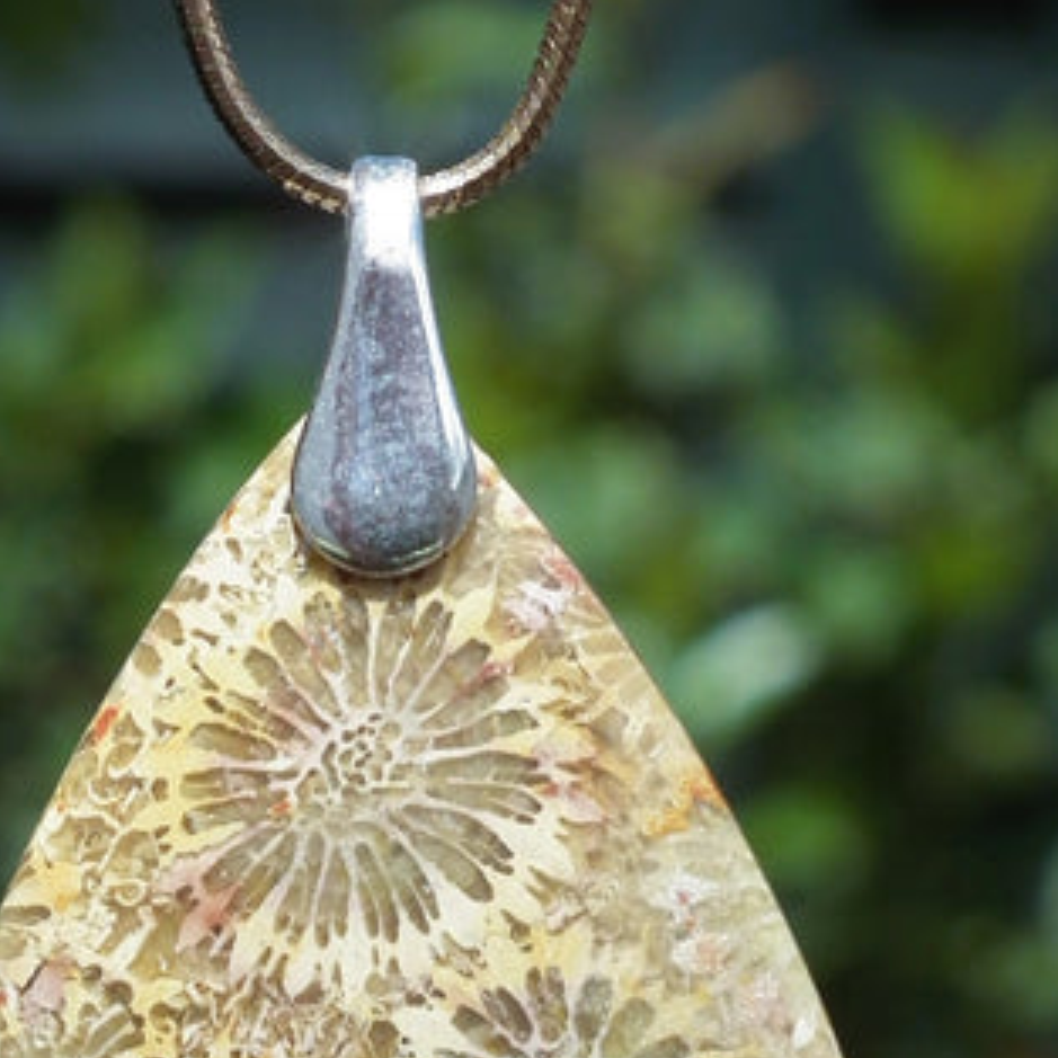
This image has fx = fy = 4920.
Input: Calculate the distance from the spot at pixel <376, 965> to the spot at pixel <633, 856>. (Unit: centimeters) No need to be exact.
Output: approx 1 cm
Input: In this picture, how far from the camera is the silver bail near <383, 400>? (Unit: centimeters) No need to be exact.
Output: Depth: 16 cm.
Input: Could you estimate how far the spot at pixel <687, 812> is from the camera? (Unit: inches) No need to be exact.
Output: About 6 in.
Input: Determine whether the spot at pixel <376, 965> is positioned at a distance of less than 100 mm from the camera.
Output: no
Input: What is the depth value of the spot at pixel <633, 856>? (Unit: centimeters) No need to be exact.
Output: It's 16 cm away.
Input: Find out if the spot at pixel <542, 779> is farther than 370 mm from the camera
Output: no
